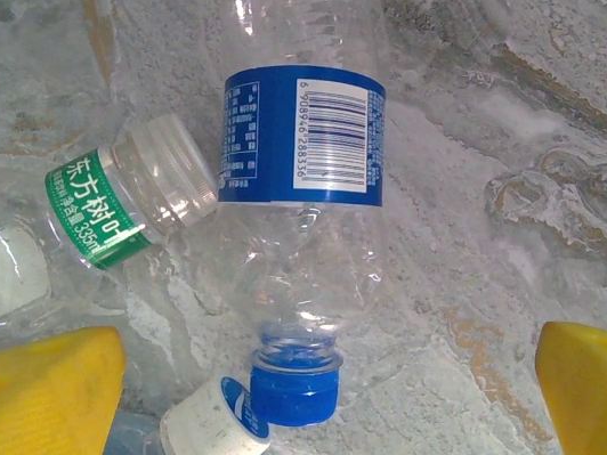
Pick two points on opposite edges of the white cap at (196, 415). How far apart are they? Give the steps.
Actual size ≈ 3.0 cm
Edge pixels: (164, 415), (253, 415)
Size in the image = 253 - 164 = 89 px
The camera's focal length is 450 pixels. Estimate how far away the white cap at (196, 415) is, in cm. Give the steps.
Depth = focal length * actual size / size in the image = 450 * 3.0 / 89 = 15.2 cm
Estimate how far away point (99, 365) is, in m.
0.085
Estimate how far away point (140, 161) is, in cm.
14.9
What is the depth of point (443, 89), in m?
0.197
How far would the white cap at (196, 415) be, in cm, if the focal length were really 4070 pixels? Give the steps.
Depth = focal length * actual size / size in the image = 4070 * 3.0 / 89 = 137.2 cm
